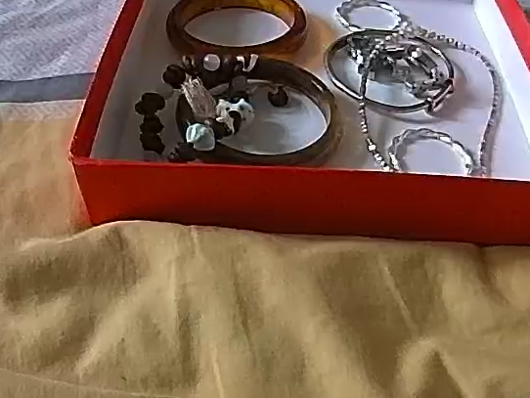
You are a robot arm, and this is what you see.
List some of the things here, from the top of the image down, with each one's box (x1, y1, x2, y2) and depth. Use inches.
1. silver bracelet: [324, 29, 456, 115]; 11.7 in
2. brown bangle: [175, 58, 340, 166]; 11.2 in

